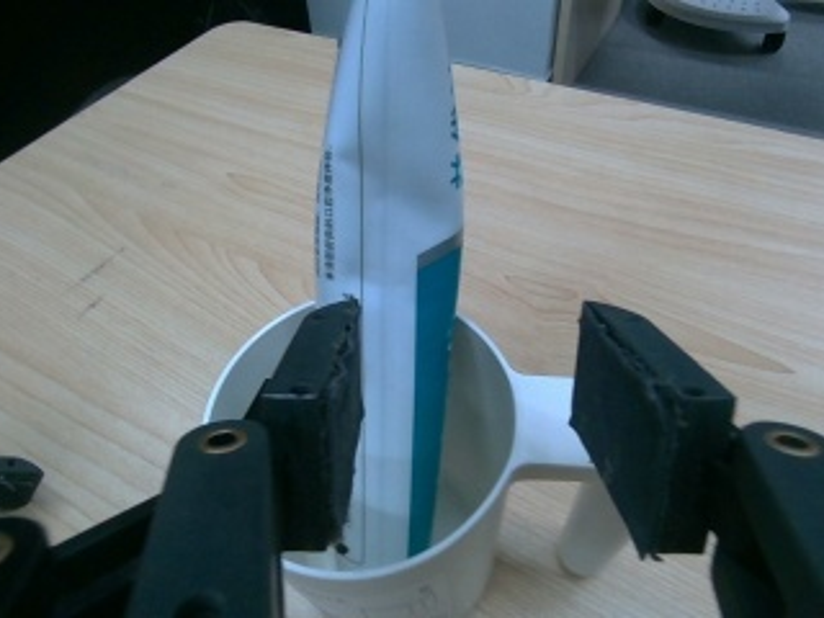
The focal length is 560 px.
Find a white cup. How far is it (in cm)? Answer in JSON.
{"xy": [511, 444], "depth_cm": 12.7}
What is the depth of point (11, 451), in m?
0.238
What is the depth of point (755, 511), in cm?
6.0
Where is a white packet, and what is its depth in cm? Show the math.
Position in the image: (390, 194)
Edge pixels: (318, 283), (457, 283)
Size in the image = 457 − 318 = 139 px
Real size ≈ 3.2 cm
Depth = focal length × real size ÷ size in the image = 560 × 3.2 ÷ 139 = 12.9 cm
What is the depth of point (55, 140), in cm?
39.5
